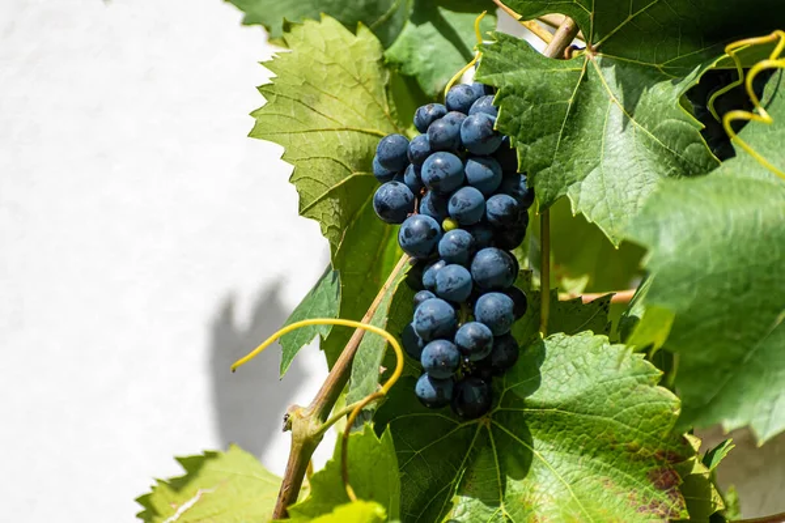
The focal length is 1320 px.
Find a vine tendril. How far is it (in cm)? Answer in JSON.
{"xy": [361, 402], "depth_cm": 41.3}
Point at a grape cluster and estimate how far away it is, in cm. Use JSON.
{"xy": [457, 243], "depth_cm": 40.6}
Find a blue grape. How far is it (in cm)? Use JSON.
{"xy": [493, 269], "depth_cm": 40.4}
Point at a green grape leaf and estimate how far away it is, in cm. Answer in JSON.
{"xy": [335, 151], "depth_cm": 47.9}
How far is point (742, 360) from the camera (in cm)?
35.7
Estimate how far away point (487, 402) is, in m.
0.42
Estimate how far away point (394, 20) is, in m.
0.53
